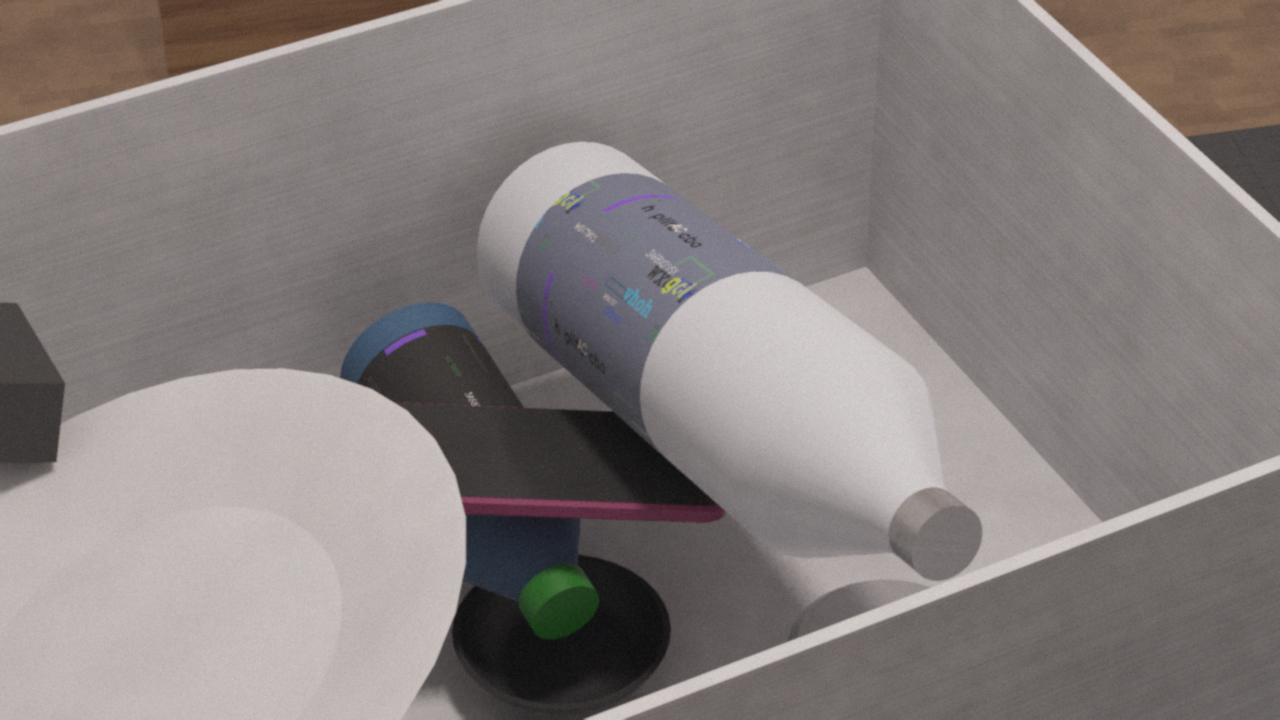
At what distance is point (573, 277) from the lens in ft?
4.20

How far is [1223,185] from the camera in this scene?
1.21 m

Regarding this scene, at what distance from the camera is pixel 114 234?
1293 mm

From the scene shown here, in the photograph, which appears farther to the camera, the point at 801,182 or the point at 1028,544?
the point at 801,182

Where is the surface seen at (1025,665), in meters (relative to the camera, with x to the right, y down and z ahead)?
(0.133, 0.106, 1.083)

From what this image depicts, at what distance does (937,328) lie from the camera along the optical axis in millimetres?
1471

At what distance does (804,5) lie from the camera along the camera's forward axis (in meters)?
1.40

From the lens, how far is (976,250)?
141.1 centimetres

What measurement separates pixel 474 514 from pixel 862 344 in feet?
0.59

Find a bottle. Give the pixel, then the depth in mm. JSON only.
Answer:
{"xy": [723, 362], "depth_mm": 1186}

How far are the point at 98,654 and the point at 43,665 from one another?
22mm

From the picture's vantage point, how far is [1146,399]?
1313 mm

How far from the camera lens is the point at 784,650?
1.02m

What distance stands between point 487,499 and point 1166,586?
11.29 inches

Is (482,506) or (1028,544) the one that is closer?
(482,506)

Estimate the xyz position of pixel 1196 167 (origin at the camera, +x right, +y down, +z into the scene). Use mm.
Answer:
(218, -75, 1223)

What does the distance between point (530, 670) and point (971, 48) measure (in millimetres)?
330

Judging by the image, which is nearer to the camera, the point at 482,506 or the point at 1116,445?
the point at 482,506
